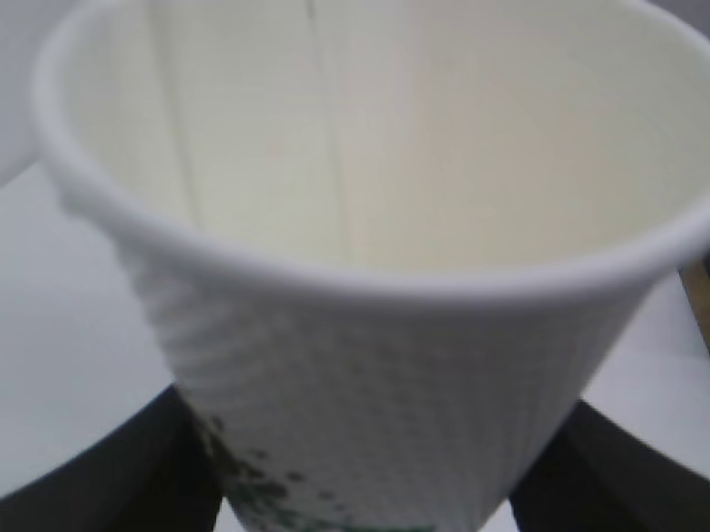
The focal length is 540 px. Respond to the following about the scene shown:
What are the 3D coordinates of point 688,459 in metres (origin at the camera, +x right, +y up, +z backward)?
(0.172, -0.109, -0.284)

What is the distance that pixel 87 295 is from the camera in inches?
15.24

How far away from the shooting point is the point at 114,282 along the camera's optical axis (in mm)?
398

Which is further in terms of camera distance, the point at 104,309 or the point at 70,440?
the point at 104,309

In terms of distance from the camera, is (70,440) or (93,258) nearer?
(70,440)

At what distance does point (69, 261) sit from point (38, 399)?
0.432 ft

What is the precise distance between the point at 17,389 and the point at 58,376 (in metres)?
0.022

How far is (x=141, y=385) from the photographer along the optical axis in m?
0.323

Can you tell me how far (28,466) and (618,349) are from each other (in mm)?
342

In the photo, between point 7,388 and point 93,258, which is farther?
point 93,258

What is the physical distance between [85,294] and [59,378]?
0.076 metres

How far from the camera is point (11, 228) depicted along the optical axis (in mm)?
453

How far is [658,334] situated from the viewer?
0.352 m

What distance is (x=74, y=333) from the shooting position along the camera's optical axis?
14.10 inches

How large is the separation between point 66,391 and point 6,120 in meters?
0.373

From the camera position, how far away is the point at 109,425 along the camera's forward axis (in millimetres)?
303

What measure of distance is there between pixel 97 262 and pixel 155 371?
5.16 inches

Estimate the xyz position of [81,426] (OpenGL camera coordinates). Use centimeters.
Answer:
(-15.0, -9.8, -30.3)

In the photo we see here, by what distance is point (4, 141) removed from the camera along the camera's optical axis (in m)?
0.558

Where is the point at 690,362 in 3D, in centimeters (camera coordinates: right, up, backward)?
(20.2, -6.9, -33.3)

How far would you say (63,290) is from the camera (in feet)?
1.285
